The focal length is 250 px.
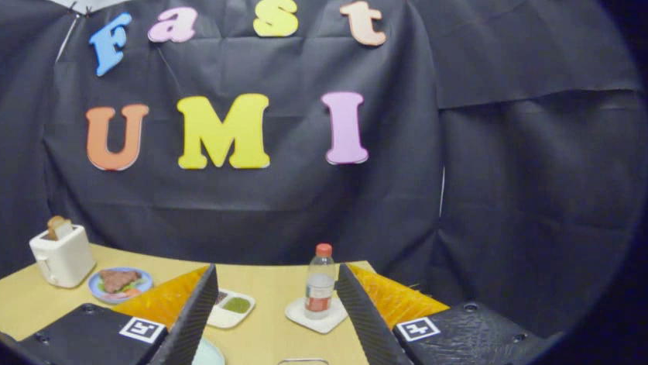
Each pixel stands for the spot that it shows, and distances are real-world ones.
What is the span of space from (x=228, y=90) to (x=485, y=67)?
1028mm

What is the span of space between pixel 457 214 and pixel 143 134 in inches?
50.99

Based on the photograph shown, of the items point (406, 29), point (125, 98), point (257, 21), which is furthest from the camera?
point (406, 29)

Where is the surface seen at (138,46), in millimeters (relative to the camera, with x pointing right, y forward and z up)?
(-770, 684, 657)

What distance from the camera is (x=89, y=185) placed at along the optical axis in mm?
700

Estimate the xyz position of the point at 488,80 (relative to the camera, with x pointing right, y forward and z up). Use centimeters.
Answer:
(66.5, 72.4, 41.7)

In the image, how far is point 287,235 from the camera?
3.086 feet

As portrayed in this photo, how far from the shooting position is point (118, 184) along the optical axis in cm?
74.7

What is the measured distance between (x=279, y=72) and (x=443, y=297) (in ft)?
4.23

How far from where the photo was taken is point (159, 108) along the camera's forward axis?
2.523 ft

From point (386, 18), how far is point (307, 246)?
4.087ft

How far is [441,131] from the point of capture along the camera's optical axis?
986mm

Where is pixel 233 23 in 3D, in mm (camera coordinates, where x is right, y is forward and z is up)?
(-351, 781, 754)

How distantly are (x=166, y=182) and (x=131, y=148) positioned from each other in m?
0.22

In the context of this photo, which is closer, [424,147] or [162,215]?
[162,215]

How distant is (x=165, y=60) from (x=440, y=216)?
137.6cm

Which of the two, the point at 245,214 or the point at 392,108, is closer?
the point at 245,214

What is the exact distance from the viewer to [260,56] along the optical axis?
84.1 cm

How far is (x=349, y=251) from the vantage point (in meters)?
1.00

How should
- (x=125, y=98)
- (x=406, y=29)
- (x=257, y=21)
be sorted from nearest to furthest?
(x=125, y=98) → (x=257, y=21) → (x=406, y=29)

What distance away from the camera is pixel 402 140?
97.4 cm

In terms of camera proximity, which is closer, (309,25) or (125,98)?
(125,98)

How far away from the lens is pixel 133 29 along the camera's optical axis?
0.65 m
